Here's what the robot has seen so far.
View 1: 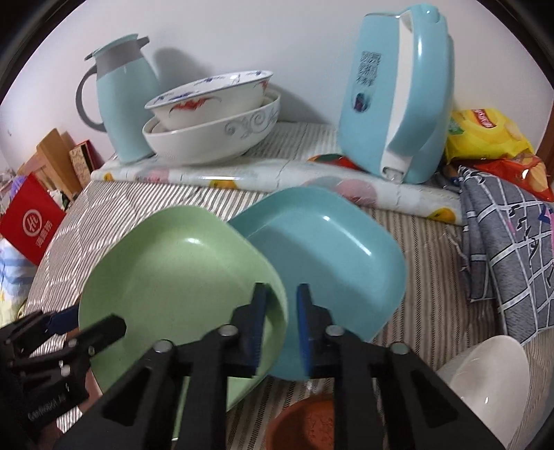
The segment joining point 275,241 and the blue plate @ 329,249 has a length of 4.8 cm.
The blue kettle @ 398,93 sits 14.2 cm from the camera.
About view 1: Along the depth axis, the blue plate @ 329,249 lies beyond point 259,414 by 6.6 cm.
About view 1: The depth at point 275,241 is 18.8 cm.
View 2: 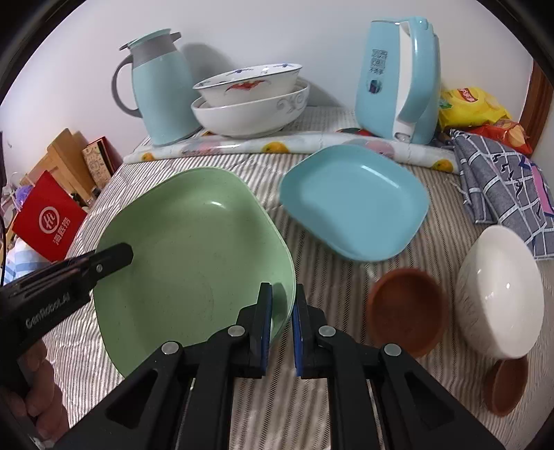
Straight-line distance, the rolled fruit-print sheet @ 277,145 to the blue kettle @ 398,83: 19.7 cm.
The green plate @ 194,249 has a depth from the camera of 14.7 cm.
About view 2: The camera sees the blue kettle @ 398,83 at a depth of 19.9 cm.
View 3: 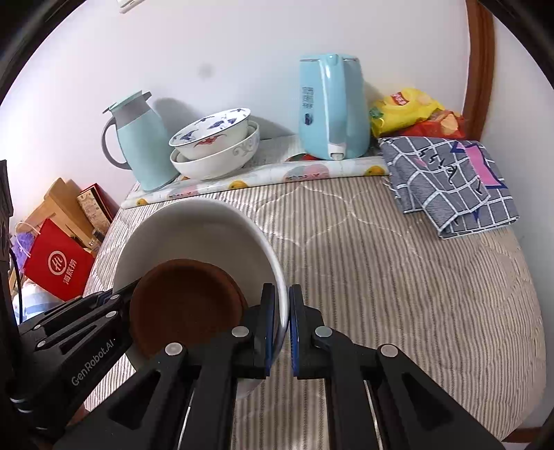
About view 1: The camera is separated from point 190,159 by 22.2 cm.
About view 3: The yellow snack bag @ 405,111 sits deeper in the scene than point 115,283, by 21.5 cm.
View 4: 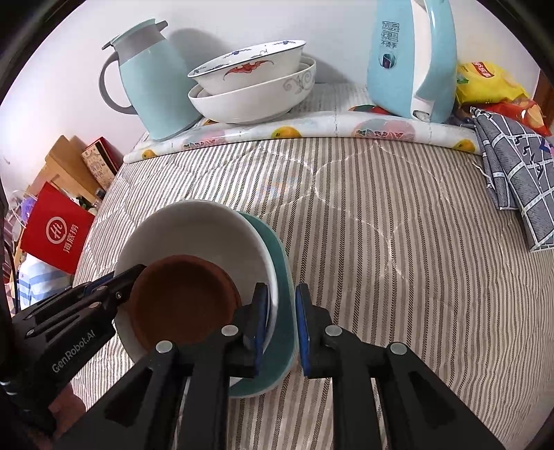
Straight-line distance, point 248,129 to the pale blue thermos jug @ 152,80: 20.4 cm.
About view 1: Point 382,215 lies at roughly 20.6 cm from the camera.
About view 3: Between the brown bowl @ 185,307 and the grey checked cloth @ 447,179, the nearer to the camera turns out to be the brown bowl.
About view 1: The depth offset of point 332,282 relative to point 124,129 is -8.8 cm.
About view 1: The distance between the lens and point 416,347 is 13.0 cm.
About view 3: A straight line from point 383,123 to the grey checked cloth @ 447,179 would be 17.4 cm long.
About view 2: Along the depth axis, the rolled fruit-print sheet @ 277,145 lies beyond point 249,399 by 14.3 cm.
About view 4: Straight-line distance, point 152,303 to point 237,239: 7.2 cm.
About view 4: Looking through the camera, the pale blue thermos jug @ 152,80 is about 22.8 cm away.
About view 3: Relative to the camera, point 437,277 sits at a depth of 22.4 cm.
